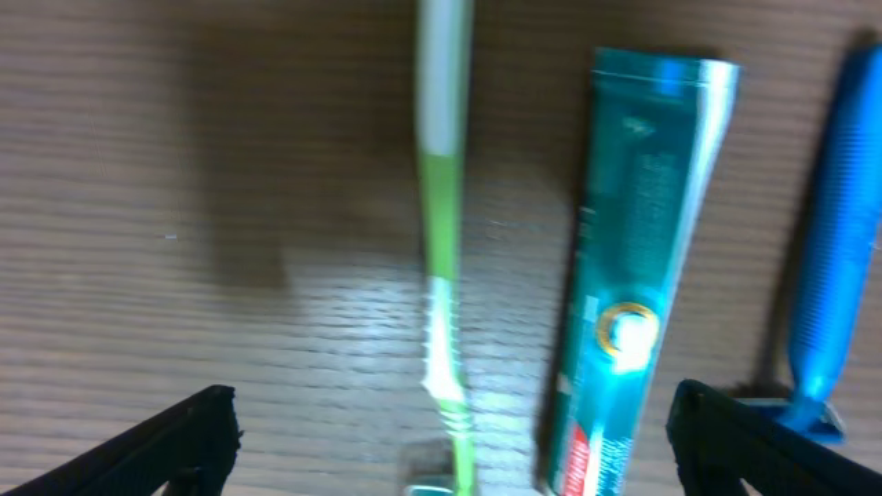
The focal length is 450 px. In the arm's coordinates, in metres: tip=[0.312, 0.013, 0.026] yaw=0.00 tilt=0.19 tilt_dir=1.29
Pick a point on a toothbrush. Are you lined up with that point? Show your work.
Toothbrush: at (441, 276)
Going straight down, the gripper lands at: (434, 336)
Offset right in the image ≈ 0.002 m
Offset up in the image ≈ 0.018 m
Image right, in the arm's axes = (cos(yaw), sin(yaw)) = (cos(0.00), sin(0.00)) = (1.000, 0.000)
Image up, in the arm's axes = (-sin(yaw), cos(yaw)) = (0.000, 1.000)
Move = offset right * image right + offset up * image up = 0.002 * (1.000, 0.000) + 0.018 * (0.000, 1.000) = (0.002, 0.018) m
Goal = tip + move = (0.312, 0.013) + (0.002, 0.018) = (0.314, 0.031) m
Length of the move = sqrt(0.002^2 + 0.018^2) = 0.018 m
Lined up (within 0.02 m)? 0.018 < 0.02, so yes
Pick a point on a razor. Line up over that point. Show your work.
Razor: at (834, 248)
Going straight down, the gripper lands at: (434, 336)
Offset right in the image ≈ 0.107 m
Offset up in the image ≈ 0.027 m
Image right, in the arm's axes = (cos(yaw), sin(yaw)) = (cos(0.00), sin(0.00)) = (1.000, 0.000)
Image up, in the arm's axes = (-sin(yaw), cos(yaw)) = (0.000, 1.000)
Move = offset right * image right + offset up * image up = 0.107 * (1.000, 0.000) + 0.027 * (0.000, 1.000) = (0.107, 0.027) m
Goal = tip + move = (0.312, 0.013) + (0.107, 0.027) = (0.419, 0.040) m
Length of the move = sqrt(0.107^2 + 0.027^2) = 0.110 m
Lined up to begin with (within 0.02 m)? 0.110 >= 0.02, so no
